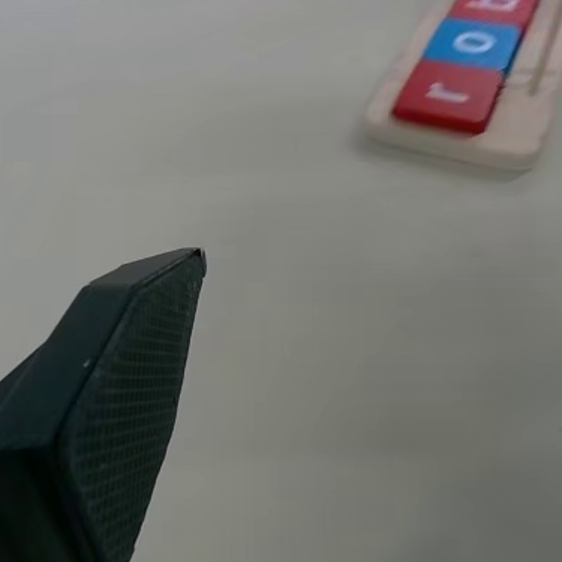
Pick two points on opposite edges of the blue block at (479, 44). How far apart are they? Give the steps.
Real size ≈ 3.0 cm
Edge pixels: (432, 38), (515, 50)
Size in the image = √((515 - 432)² + (50 - 38)²) = 84 px
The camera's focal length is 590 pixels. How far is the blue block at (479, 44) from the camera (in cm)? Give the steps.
Depth = focal length · real size / size in the image = 590 · 3.0 / 84 = 21.1 cm
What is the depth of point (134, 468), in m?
0.07
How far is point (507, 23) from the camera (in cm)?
21.5
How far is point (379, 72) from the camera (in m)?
0.22
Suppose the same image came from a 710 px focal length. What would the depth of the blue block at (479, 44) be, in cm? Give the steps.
Depth = focal length · real size / size in the image = 710 · 3.0 / 84 = 25.4 cm
